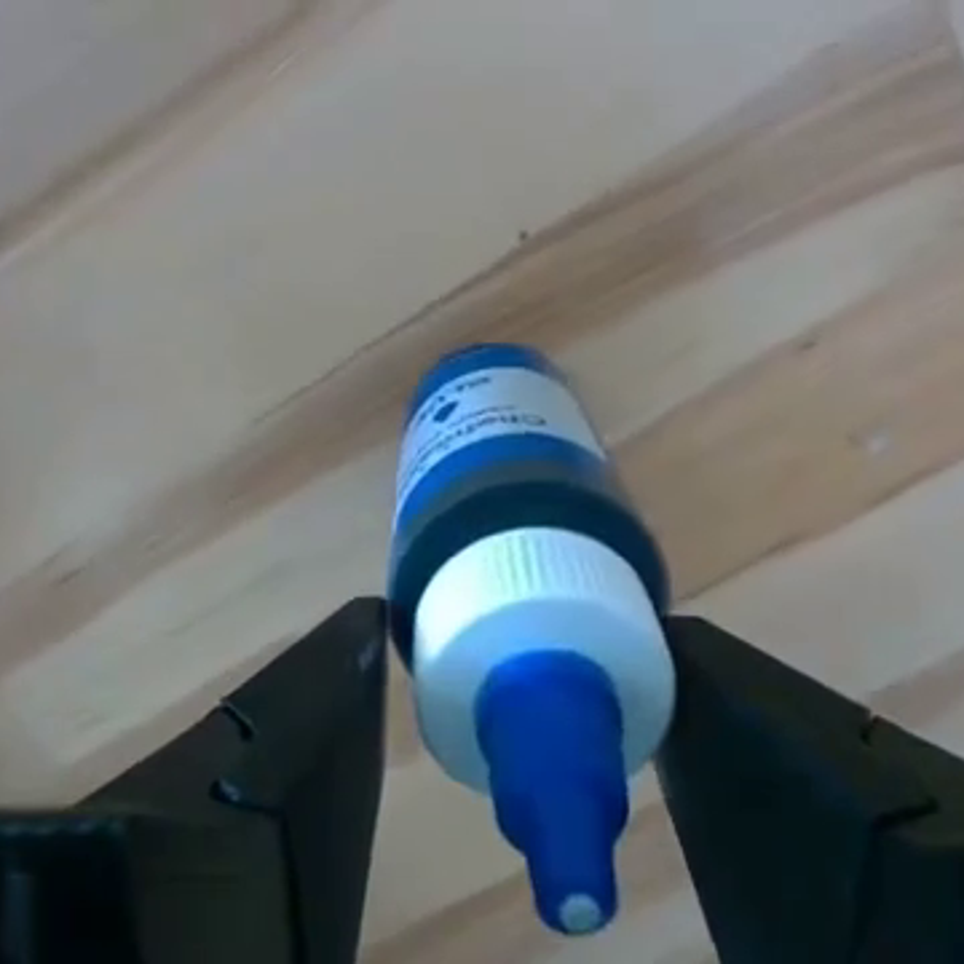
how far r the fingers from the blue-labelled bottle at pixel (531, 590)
28 millimeters
